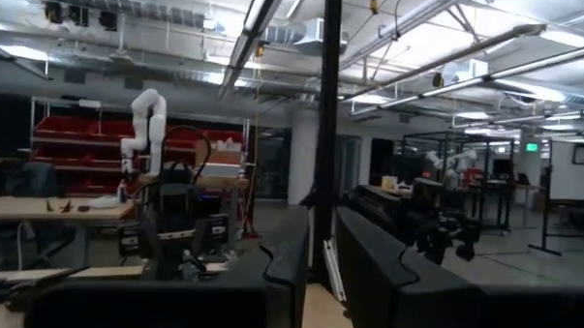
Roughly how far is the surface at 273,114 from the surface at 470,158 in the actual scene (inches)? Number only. 127.9
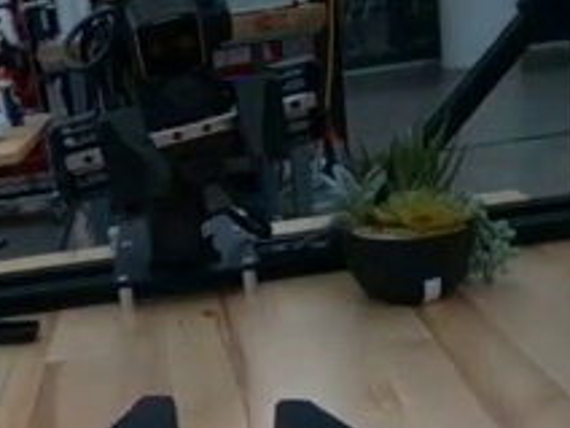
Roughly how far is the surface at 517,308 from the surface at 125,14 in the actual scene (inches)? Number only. 13.8
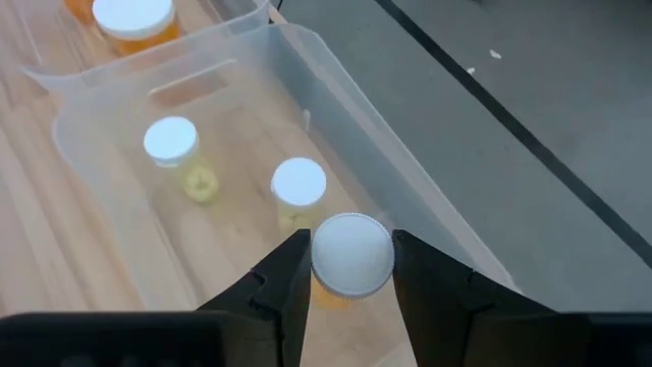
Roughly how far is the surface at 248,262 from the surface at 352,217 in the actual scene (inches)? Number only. 5.2
